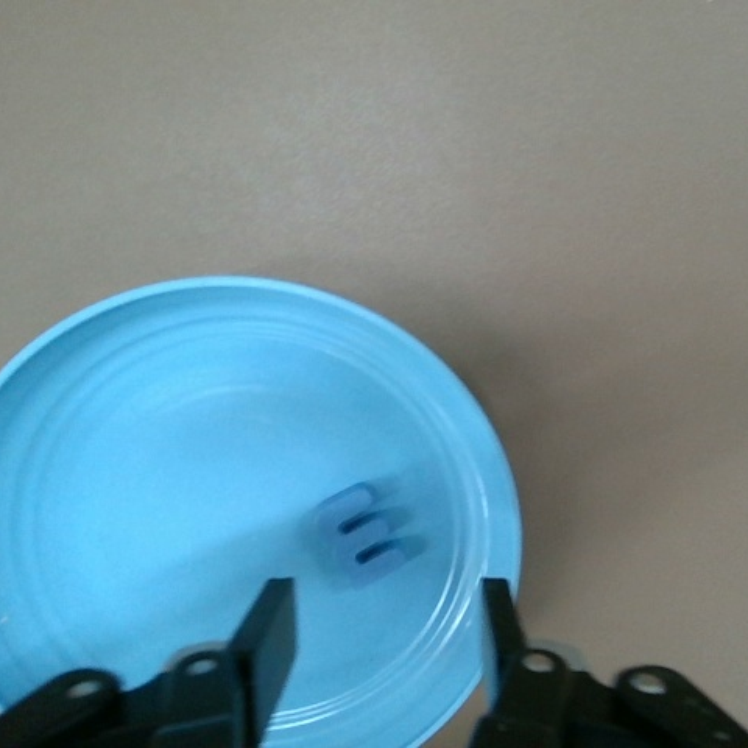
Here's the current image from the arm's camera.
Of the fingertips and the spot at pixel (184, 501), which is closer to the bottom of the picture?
The fingertips.

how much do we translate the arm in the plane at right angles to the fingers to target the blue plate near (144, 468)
Left by 9.2 centimetres, up by 2.5 centimetres.

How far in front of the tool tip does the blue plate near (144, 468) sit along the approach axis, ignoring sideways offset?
5.7 centimetres.

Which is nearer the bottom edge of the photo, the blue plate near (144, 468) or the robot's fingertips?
The robot's fingertips.

